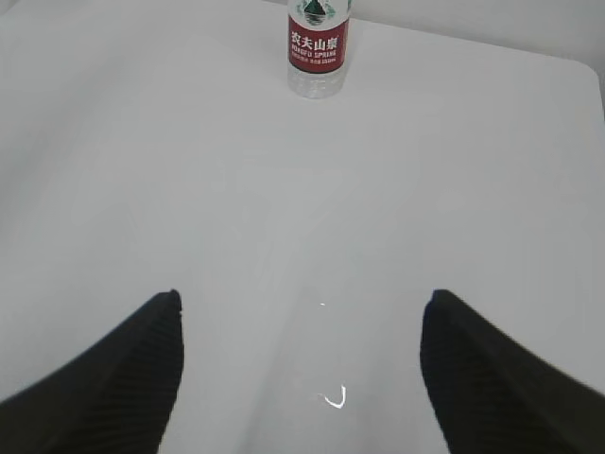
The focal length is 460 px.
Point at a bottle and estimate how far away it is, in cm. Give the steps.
Location: (318, 30)
Edges: (288, 49), (345, 49)
Span in the image = 345 - 288 = 57 px
Actual span: about 5.9 cm
Distance = focal length * actual span / span in the image = 460 * 5.9 / 57 = 47.6 cm
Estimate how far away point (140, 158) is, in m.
0.453
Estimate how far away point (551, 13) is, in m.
0.561
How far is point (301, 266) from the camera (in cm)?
38.7
